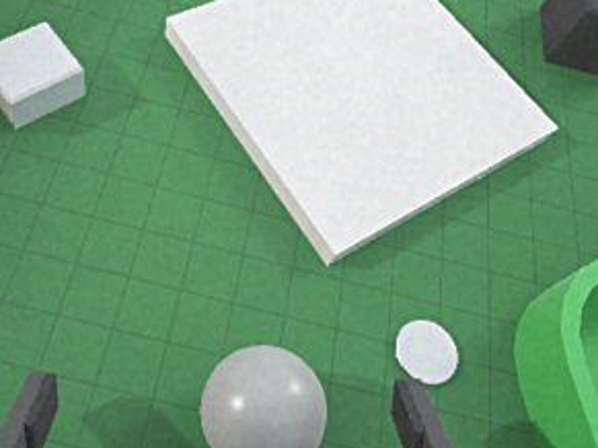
How far does the block at pixel (29, 75) lie from the point of view of this shot (centimetres)? -> 19.2
Which is farther out, the tile at pixel (356, 95) or the ball at pixel (264, 412)? -> tile
Tell me how far into the scene the surface at (290, 325) sits, measured from the camera. Report lengths in centimetres. -> 19.5
